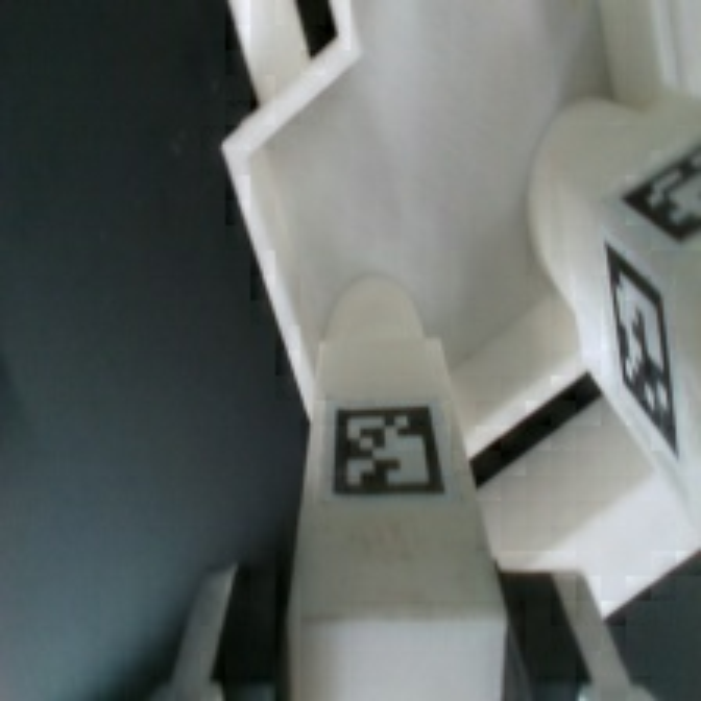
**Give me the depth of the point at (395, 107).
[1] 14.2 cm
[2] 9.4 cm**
1

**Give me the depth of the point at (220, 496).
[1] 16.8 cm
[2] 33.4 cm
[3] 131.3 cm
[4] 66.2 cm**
1

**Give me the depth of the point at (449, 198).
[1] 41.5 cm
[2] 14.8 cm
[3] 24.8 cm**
2

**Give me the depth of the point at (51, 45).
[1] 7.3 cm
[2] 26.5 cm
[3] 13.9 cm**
3

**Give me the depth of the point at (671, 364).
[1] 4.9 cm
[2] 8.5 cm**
2

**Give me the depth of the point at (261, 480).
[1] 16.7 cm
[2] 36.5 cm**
1

